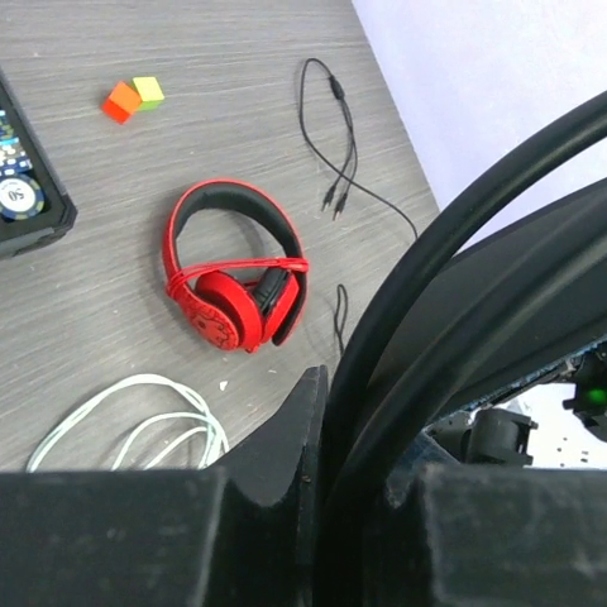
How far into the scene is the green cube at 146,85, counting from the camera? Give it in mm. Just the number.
558
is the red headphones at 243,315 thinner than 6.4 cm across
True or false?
false
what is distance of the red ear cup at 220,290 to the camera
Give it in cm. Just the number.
51.2
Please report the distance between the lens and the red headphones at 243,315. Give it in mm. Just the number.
514
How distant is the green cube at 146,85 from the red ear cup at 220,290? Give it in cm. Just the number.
23.4
